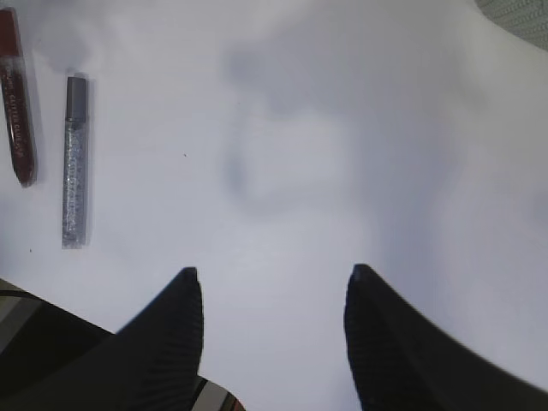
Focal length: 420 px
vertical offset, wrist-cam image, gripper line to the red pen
up by 1.0 inches
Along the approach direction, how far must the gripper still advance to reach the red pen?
about 8.8 inches
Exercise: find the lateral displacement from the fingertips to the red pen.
left by 7.3 inches
